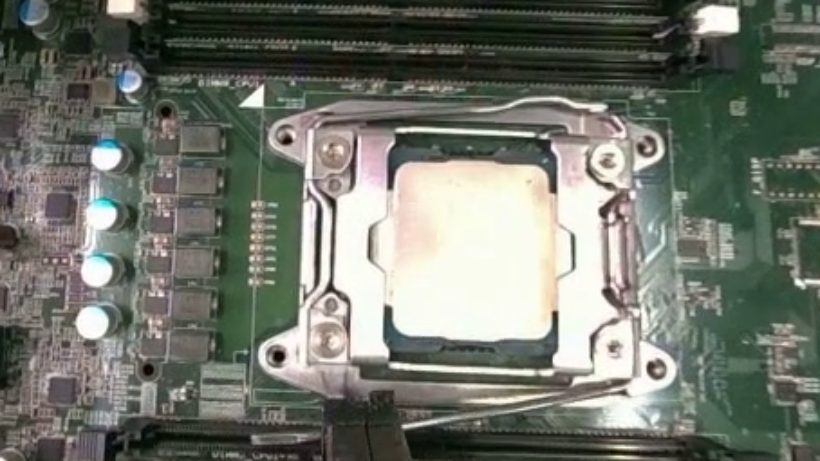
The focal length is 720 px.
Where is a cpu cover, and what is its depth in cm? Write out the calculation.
Position in the image: (358, 234)
Edge pixels: (301, 258), (639, 255)
Size in pixels = √((639 − 301)² + (258 − 255)²) = 338 px
Real size ≈ 8.4 cm
Distance = focal length × real size / size in pixels = 720 × 8.4 / 338 = 17.9 cm
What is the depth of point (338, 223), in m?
0.179
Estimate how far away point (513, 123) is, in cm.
18.5
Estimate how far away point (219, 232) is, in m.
0.182
